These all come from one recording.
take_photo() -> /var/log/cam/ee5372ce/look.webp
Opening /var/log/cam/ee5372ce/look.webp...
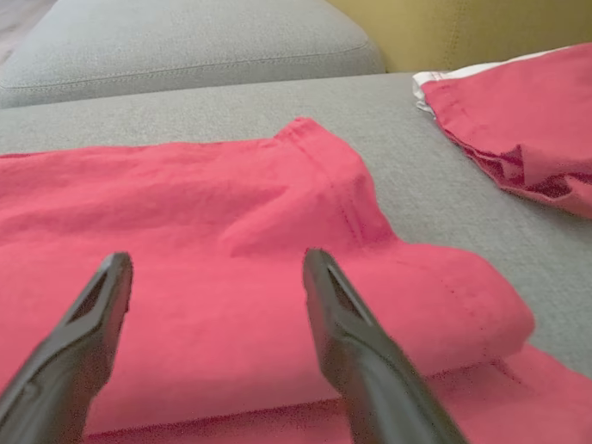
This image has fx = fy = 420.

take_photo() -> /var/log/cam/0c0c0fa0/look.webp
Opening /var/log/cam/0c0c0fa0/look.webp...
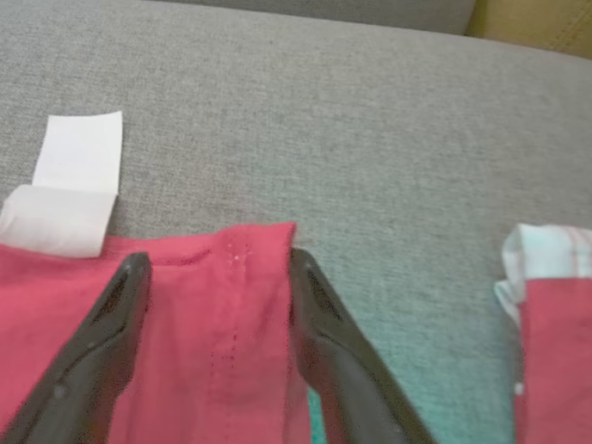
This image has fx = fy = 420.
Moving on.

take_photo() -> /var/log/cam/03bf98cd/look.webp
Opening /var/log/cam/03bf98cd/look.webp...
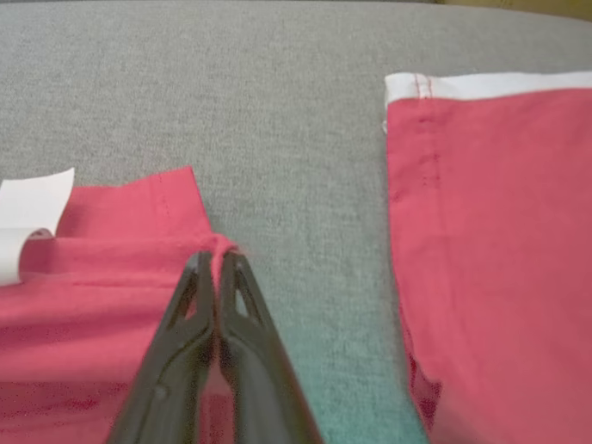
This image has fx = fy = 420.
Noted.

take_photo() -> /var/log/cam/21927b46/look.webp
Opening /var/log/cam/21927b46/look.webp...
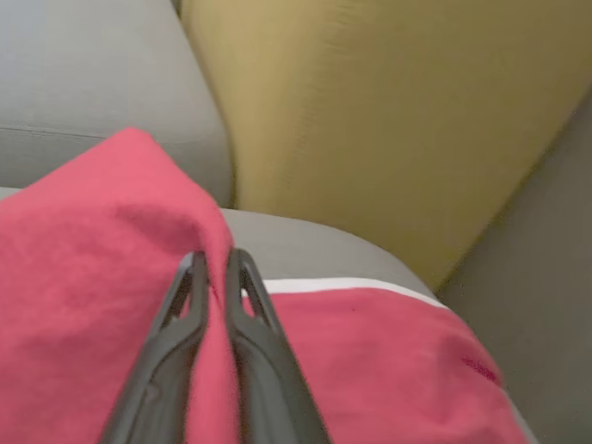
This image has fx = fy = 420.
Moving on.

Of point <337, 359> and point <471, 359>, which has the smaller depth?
point <337, 359>
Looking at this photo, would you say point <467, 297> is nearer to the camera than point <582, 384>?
No
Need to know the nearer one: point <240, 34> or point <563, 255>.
point <563, 255>
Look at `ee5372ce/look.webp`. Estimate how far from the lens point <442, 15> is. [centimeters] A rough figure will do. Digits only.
55
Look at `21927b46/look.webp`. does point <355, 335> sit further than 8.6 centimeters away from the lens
Yes
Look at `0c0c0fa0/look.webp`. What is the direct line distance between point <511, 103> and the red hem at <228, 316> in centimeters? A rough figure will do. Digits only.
15
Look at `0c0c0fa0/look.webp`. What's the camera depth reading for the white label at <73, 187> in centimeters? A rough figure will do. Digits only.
12
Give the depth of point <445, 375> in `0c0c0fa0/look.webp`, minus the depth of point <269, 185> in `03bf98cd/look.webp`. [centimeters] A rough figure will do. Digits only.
-5
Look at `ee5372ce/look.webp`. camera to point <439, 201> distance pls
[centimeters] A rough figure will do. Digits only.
23
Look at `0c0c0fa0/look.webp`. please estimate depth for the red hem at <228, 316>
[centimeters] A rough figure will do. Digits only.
10
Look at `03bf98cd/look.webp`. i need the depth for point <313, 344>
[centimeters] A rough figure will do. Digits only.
14
